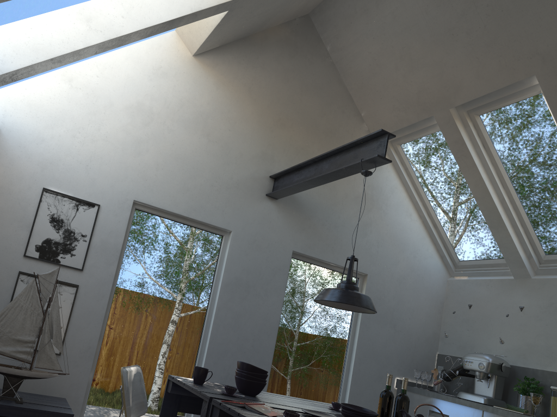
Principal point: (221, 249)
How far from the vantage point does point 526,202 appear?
4.53 metres

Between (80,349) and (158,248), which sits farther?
(158,248)

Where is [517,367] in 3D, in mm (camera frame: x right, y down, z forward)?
(2882, 1157, 4624)

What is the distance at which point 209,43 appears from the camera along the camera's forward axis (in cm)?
440

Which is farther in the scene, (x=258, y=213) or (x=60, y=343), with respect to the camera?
(x=258, y=213)

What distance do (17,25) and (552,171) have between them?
4.41m

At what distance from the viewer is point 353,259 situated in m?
3.31

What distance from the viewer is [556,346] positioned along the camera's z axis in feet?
14.3

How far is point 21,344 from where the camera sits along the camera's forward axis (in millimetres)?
3319

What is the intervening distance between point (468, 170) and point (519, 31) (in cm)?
134

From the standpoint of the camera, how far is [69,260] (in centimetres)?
391

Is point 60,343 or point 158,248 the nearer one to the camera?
point 60,343

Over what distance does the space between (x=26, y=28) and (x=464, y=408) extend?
4721mm

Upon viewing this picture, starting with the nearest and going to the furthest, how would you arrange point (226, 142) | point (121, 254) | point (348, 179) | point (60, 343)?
point (60, 343) → point (121, 254) → point (226, 142) → point (348, 179)

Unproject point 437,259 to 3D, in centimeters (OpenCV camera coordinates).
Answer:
(257, 13, 561)

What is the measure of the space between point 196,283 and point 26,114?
80.1 inches

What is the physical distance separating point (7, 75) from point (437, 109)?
3.76 meters

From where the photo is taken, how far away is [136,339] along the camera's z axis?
4.19m

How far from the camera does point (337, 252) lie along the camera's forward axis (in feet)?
16.5

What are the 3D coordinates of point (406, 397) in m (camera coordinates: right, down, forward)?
(1.18, 0.95, 3.05)

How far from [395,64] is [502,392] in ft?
11.0

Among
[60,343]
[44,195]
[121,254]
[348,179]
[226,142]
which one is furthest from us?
[348,179]

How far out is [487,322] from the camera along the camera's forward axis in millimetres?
5043
